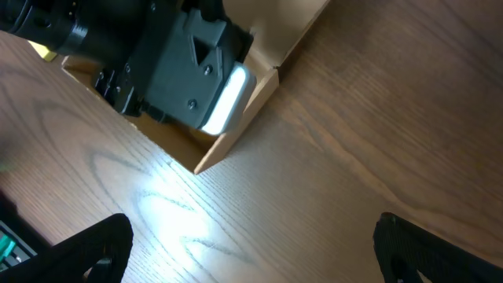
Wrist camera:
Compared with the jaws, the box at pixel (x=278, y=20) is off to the right.
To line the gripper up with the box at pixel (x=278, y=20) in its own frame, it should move 2.6cm right and 7.5cm up.
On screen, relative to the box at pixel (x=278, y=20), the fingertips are lower.
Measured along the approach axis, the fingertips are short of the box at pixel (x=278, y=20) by 18.6cm.
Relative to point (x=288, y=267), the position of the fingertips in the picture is higher.
